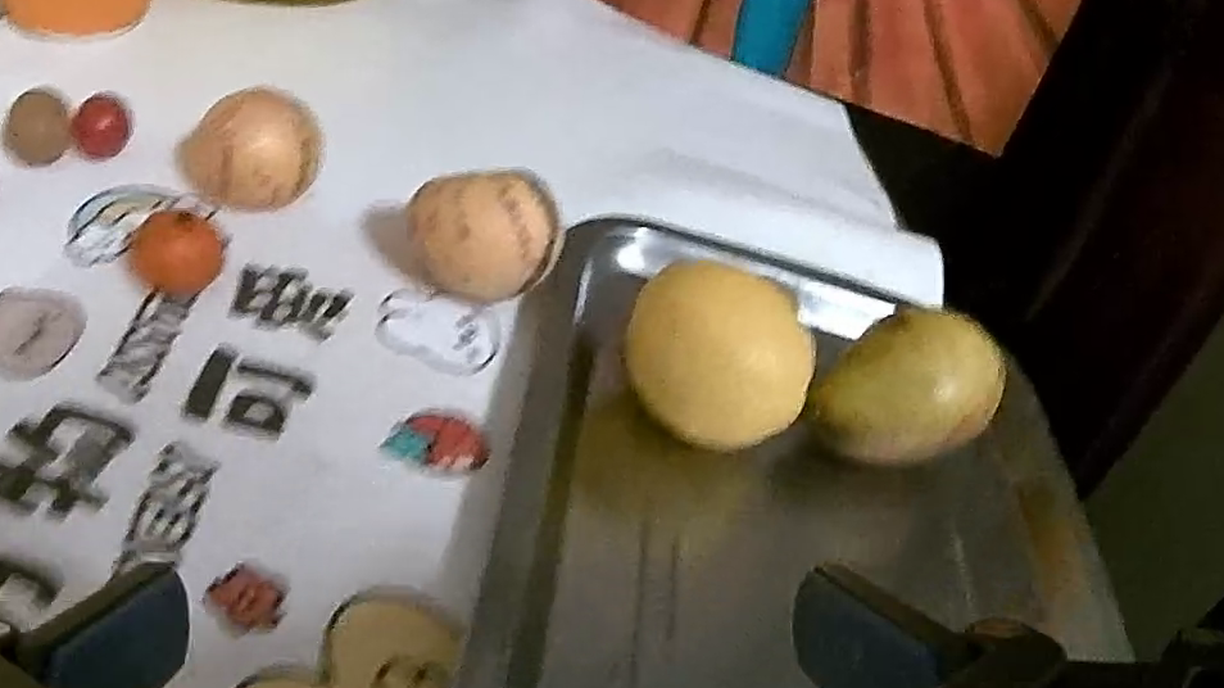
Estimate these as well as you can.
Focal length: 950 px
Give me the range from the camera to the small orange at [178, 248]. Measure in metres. 0.278 metres
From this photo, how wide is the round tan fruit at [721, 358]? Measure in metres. 0.058 metres
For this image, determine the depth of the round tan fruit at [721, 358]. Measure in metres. 0.271 metres
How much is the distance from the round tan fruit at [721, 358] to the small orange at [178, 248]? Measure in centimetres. 16.5 centimetres
